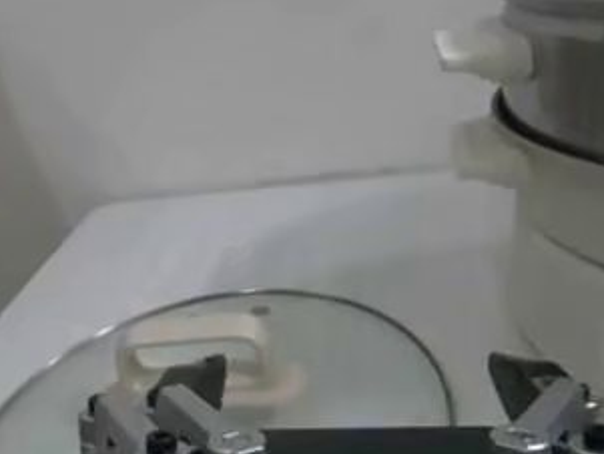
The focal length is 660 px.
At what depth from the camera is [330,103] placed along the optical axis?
0.69 metres

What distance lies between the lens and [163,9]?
657mm

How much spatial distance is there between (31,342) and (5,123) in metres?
0.31

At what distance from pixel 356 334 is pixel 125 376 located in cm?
15.4

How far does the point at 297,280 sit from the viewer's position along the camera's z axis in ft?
1.75

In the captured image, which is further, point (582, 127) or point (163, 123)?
point (163, 123)

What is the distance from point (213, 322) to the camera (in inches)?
14.46

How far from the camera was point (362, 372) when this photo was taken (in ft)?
1.36

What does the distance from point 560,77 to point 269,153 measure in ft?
1.44

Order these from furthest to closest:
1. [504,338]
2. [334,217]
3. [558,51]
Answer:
[334,217], [504,338], [558,51]

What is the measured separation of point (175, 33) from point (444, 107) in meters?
0.29

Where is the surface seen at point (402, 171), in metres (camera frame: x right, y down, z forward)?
(0.109, -0.060, 0.712)

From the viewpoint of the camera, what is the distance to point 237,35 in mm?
663

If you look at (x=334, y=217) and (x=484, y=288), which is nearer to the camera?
(x=484, y=288)

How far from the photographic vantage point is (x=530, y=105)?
0.34 metres

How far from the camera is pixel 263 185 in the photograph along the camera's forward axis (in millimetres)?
729

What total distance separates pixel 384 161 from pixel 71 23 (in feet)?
1.16

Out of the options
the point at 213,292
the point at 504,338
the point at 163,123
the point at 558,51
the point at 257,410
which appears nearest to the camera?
the point at 558,51

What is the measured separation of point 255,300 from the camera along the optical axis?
0.51m

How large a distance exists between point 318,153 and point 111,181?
23.1 centimetres

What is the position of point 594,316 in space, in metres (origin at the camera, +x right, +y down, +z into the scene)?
(0.151, 0.046, 0.335)

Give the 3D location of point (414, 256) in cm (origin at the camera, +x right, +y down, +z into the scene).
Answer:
(9.3, 2.4, 54.3)

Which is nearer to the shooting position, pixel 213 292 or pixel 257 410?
pixel 257 410
